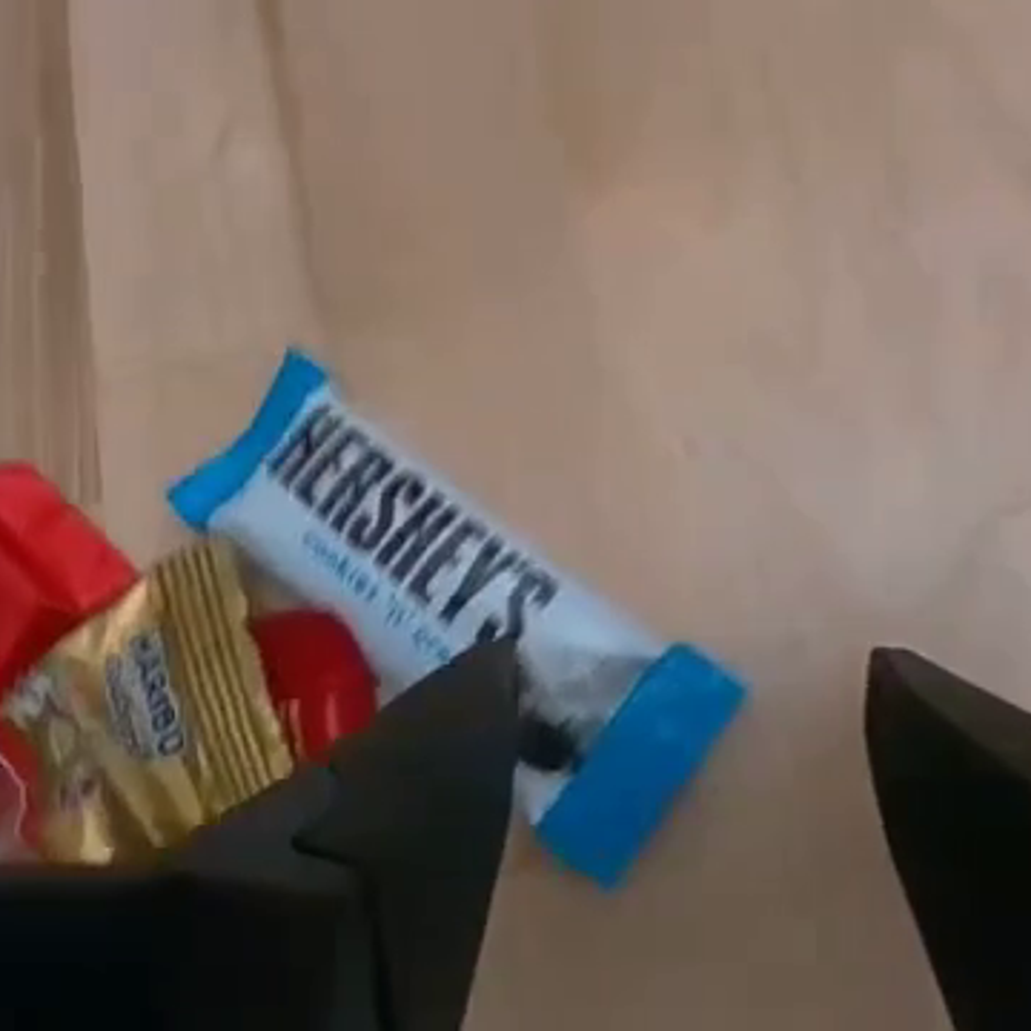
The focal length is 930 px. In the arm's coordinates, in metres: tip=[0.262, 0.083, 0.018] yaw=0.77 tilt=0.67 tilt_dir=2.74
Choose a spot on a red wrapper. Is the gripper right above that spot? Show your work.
Red wrapper: pixel (15, 571)
Where the gripper would land: (733, 687)
Error right in the image ≈ -0.118 m
Error up in the image ≈ 0.019 m
Image right, in the arm's axes = (cos(yaw), sin(yaw)) = (cos(0.77), sin(0.77)) = (0.718, 0.696)
Image up, in the arm's axes = (-sin(yaw), cos(yaw)) = (-0.696, 0.718)
Move = error right · image right + error up · image up = -0.118 · (0.718, 0.696) + 0.019 · (-0.696, 0.718) = (-0.098, -0.068) m
Goal = tip + move = (0.262, 0.083) + (-0.098, -0.068) = (0.164, 0.015) m
Length of the move = √((-0.098)² + (-0.068)²) = 0.119 m
Lined up (within 0.02 m)? 0.119 ≥ 0.02, so no
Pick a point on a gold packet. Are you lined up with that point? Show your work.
Gold packet: pixel (136, 740)
Where the gripper would land: (733, 687)
Error right in the image ≈ -0.083 m
Error up in the image ≈ -0.008 m
Image right, in the arm's axes = (cos(yaw), sin(yaw)) = (cos(0.77), sin(0.77)) = (0.718, 0.696)
Image up, in the arm's axes = (-sin(yaw), cos(yaw)) = (-0.696, 0.718)
Move = error right · image right + error up · image up = -0.083 · (0.718, 0.696) + (-0.008) · (-0.696, 0.718) = (-0.054, -0.064) m
Goal = tip + move = (0.262, 0.083) + (-0.054, -0.064) = (0.208, 0.019) m
Length of the move = √((-0.054)² + (-0.064)²) = 0.084 m
Lined up (within 0.02 m)? 0.084 ≥ 0.02, so no
